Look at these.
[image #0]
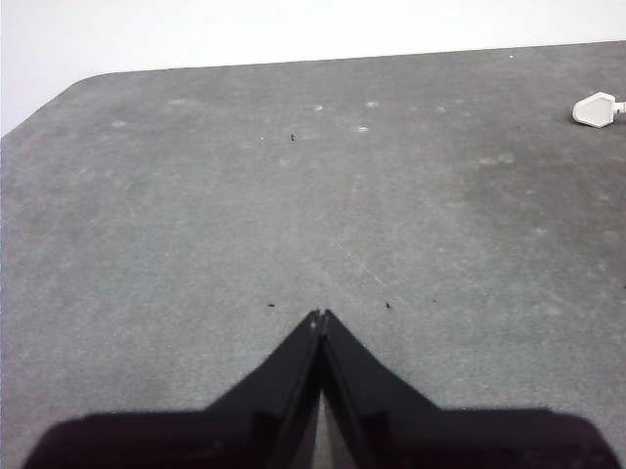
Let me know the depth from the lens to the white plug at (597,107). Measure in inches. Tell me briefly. 17.2 inches, roughly.
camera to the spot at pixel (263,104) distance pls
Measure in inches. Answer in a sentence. It's roughly 21.9 inches from the lens.
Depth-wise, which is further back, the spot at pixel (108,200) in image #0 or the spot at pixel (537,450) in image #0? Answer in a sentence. The more distant is the spot at pixel (108,200) in image #0.
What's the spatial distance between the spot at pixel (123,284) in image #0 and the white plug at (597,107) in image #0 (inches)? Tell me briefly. Roughly 17.9 inches in a straight line.
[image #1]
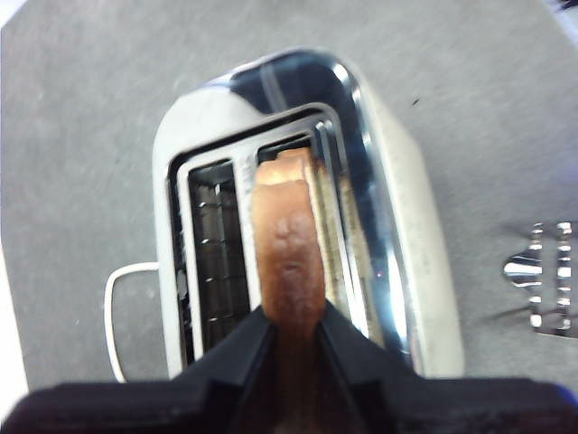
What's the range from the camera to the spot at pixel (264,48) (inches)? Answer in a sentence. It's 17.9 inches away.
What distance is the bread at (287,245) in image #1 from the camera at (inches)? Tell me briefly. 3.9 inches from the camera.
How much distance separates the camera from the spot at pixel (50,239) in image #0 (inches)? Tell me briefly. Approximately 13.5 inches.
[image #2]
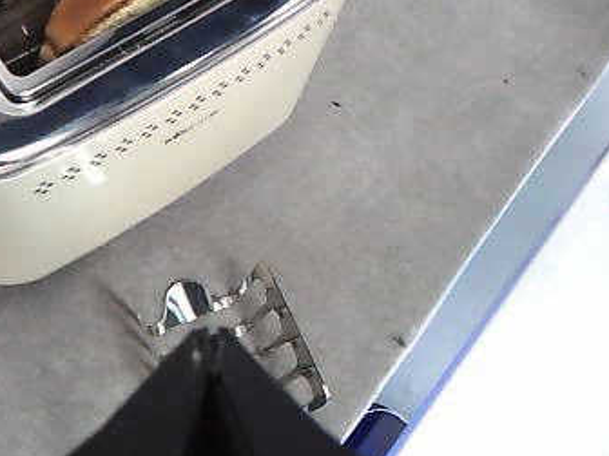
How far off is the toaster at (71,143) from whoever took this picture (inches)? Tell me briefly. About 12.5 inches from the camera.
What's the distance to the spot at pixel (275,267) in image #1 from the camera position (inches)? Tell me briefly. Maybe 4.0 inches.
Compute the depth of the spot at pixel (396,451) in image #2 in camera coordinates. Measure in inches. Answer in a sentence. I'd estimate 19.3 inches.
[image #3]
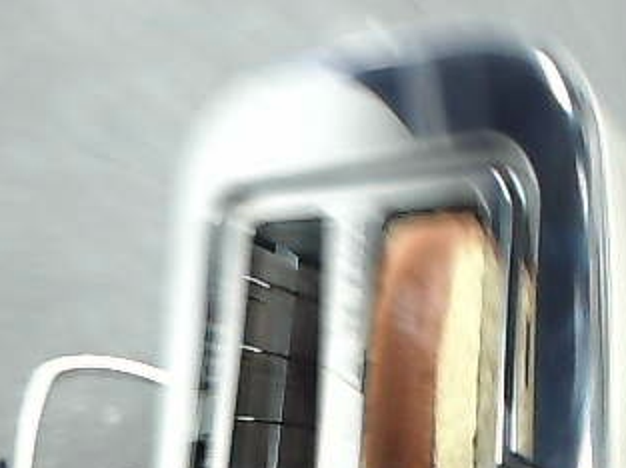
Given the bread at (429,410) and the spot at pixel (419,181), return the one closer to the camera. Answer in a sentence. The nearer one is the bread at (429,410).
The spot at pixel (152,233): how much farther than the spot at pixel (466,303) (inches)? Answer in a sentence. The spot at pixel (152,233) sits 13.3 inches further back.
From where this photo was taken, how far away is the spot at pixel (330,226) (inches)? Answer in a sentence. It's about 12.5 inches away.
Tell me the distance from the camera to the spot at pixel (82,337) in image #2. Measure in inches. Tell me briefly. Depth: 18.2 inches.
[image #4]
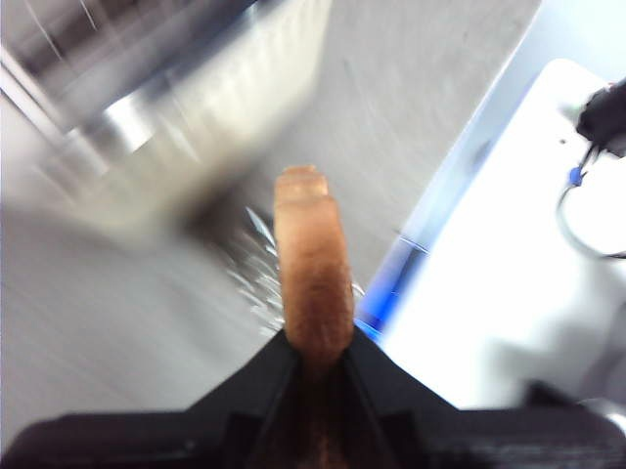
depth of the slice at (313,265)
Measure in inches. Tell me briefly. About 3.9 inches from the camera.
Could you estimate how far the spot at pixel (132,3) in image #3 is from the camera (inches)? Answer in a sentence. I'd estimate 25.6 inches.
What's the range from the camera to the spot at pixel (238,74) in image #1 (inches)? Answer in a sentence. The camera is 9.9 inches from the spot at pixel (238,74) in image #1.
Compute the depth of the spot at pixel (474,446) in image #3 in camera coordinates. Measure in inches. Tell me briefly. Maybe 9.9 inches.
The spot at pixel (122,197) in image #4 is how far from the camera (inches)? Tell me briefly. Somewhere near 10.2 inches.
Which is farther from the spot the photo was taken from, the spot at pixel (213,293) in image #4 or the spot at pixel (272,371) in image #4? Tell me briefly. The spot at pixel (213,293) in image #4, by depth.
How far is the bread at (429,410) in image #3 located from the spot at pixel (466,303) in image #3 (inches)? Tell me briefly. Around 1.3 inches, point to point.
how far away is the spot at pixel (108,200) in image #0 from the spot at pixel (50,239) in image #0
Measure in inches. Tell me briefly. Roughly 2.4 inches.
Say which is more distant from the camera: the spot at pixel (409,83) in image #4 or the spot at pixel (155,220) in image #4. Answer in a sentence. The spot at pixel (409,83) in image #4 is deeper.
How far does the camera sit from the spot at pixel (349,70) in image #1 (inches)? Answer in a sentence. That's 8.7 inches.
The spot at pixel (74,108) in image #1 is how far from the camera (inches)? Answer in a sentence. The camera is 23.5 inches from the spot at pixel (74,108) in image #1.
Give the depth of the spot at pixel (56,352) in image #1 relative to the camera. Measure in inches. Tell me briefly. Close to 22.6 inches.
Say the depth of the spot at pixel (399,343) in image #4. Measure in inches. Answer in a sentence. I'd estimate 15.8 inches.
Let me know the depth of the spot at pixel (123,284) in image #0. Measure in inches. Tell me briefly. 11.7 inches from the camera.
